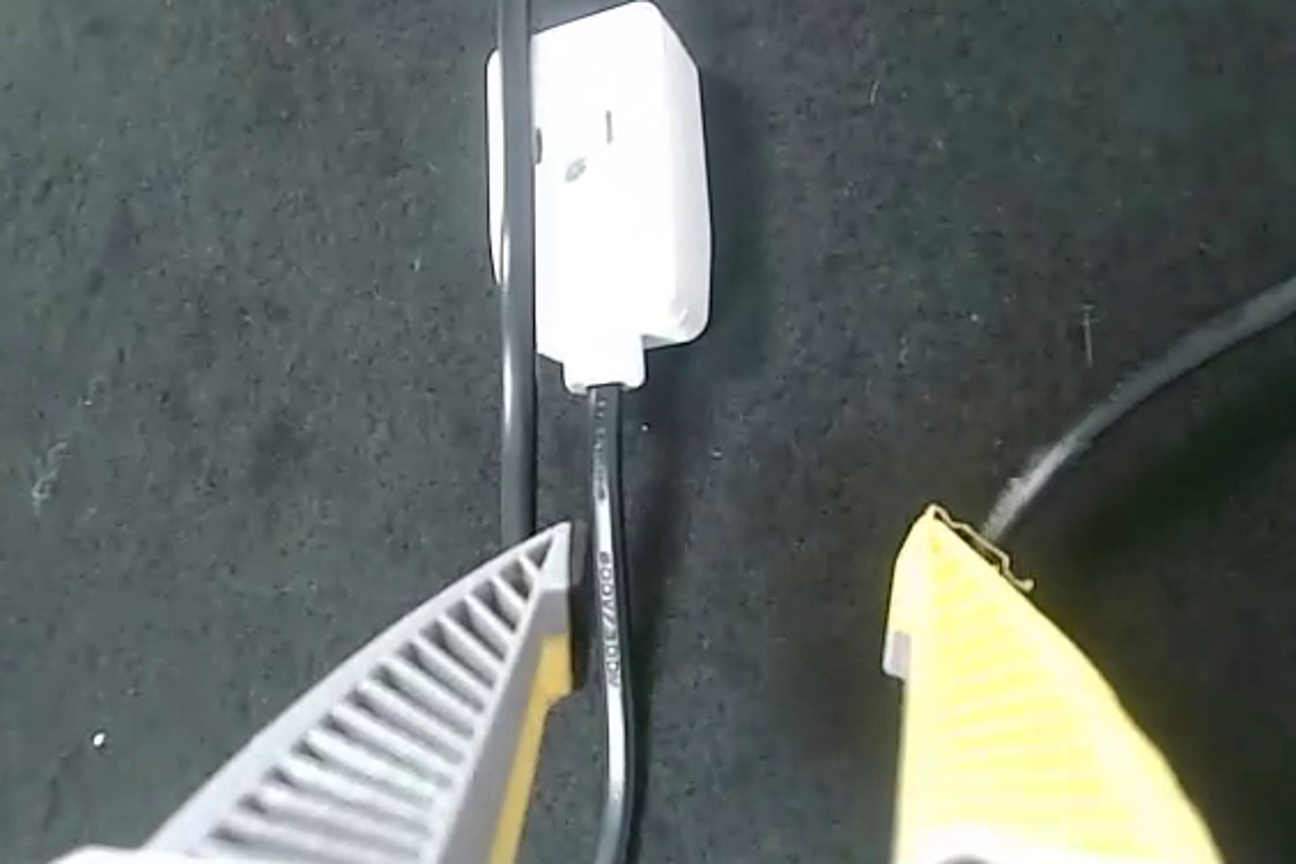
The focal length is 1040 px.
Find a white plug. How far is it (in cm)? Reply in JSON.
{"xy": [623, 244], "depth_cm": 14.9}
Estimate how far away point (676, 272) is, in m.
0.15
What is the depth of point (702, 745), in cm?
14.9
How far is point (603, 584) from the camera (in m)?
0.15
